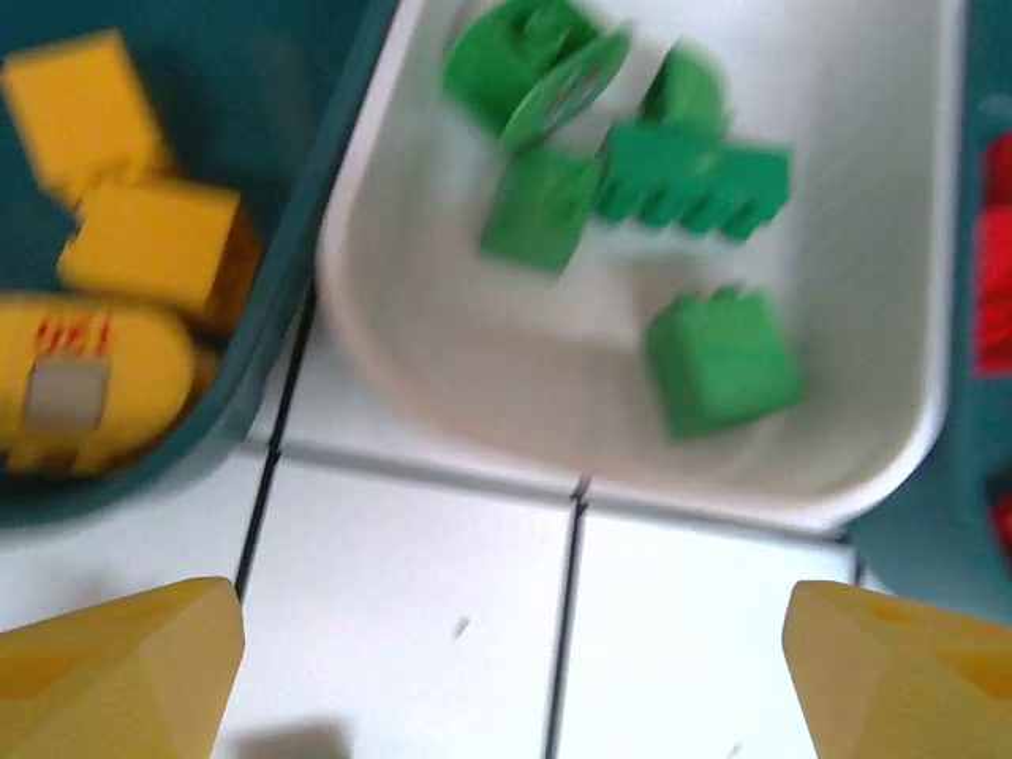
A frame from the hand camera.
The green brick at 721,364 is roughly 4.2 cm across.
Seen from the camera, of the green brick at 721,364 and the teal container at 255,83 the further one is the teal container.
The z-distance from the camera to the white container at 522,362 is 21.3 cm.
